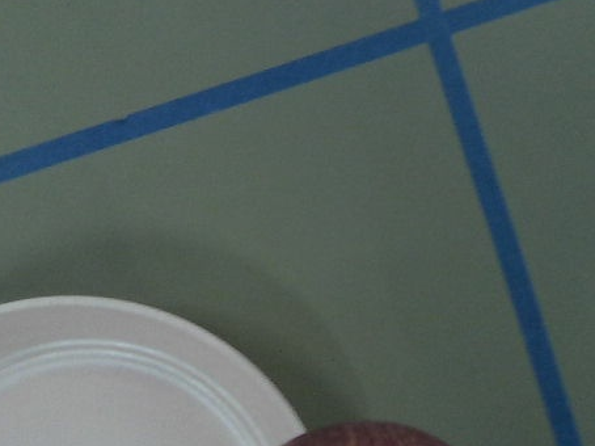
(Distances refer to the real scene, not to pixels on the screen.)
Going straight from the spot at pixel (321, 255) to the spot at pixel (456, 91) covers 8.8cm.
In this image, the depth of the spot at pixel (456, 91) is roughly 25.2cm.
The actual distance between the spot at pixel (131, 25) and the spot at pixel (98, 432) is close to 16.3cm.
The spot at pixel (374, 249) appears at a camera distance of 24.8cm.
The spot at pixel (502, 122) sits 25.1cm from the camera.
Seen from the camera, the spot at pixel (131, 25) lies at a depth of 25.4cm.
